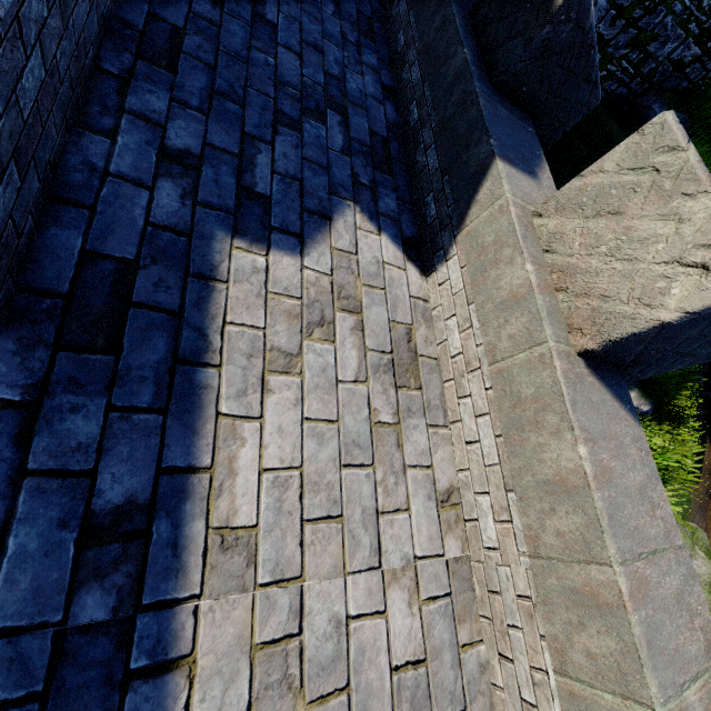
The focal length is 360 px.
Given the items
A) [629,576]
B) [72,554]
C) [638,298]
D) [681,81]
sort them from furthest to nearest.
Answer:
[681,81] → [638,298] → [629,576] → [72,554]

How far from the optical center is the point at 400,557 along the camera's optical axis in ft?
8.00

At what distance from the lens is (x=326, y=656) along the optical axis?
6.56 feet

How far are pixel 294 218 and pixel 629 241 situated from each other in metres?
2.47

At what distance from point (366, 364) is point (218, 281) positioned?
50.2 inches

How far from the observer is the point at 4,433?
1.68m

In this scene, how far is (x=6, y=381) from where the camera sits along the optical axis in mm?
1740

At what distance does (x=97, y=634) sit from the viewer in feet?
5.23

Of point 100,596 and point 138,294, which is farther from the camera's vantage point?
point 138,294

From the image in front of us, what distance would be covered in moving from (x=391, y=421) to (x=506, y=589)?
4.51ft

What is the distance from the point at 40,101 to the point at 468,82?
11.6ft

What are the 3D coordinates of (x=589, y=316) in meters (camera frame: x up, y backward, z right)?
(0.28, -2.49, 1.64)

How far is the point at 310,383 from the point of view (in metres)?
2.57

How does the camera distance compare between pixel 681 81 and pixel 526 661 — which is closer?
pixel 526 661

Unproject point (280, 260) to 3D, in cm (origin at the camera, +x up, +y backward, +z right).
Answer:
(76, -283, -60)

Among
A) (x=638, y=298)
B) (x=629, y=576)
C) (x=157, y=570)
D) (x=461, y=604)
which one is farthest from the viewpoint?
(x=461, y=604)

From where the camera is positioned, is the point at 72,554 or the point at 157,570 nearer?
the point at 72,554

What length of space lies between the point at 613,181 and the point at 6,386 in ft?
12.6

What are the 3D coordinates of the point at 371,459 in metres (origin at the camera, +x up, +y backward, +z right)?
(-0.76, -2.61, 0.12)

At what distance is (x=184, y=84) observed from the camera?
296cm

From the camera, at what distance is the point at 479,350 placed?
2953 millimetres

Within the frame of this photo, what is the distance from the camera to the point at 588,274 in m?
2.54

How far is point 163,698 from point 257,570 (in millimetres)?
610
